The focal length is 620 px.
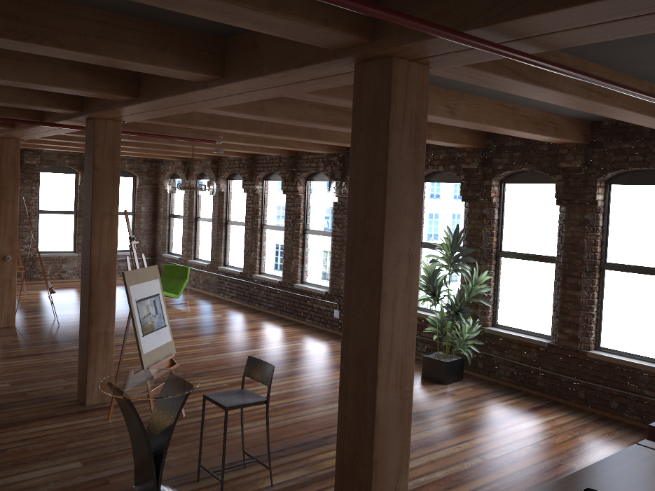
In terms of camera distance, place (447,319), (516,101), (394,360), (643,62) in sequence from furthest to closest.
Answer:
1. (447,319)
2. (516,101)
3. (643,62)
4. (394,360)

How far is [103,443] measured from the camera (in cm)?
580

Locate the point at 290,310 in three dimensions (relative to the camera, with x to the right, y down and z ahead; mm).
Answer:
(-713, 1249, 11984)

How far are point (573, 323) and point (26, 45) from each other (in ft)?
21.3

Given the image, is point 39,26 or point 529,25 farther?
point 39,26

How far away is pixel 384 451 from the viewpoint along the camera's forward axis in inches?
131

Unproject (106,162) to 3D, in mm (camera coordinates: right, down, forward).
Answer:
(-2361, -893, 6621)

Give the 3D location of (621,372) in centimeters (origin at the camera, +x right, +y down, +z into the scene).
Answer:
(332, 144, 705)

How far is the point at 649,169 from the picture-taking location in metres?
6.90

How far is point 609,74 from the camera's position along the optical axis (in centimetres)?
449

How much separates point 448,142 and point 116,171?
13.2ft

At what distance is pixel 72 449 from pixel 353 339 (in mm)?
3569

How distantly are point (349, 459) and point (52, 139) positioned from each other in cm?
900

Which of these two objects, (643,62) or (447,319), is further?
(447,319)

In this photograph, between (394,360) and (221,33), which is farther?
(221,33)

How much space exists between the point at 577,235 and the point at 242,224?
25.9 ft

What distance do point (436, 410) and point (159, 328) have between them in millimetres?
3216

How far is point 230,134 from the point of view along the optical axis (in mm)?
9185

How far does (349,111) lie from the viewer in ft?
22.3

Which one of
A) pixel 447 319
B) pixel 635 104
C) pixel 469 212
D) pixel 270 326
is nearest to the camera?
pixel 635 104

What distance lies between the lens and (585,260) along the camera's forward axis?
7364 mm

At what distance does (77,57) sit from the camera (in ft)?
12.2

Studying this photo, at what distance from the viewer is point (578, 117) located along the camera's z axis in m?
6.93
